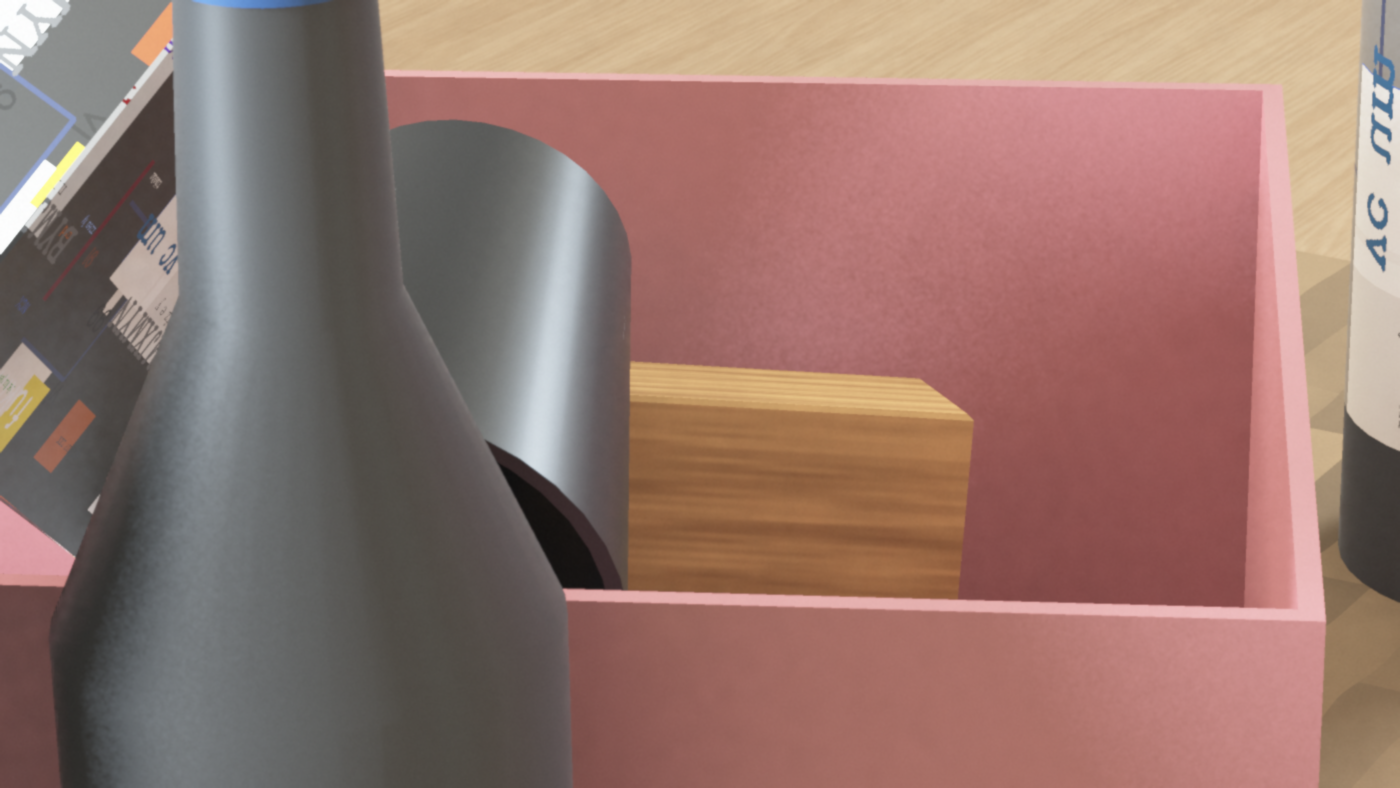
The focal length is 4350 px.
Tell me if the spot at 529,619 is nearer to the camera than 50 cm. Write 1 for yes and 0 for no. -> 0
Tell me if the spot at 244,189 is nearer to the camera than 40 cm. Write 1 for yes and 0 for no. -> 0
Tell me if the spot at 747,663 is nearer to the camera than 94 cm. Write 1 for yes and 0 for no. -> 1
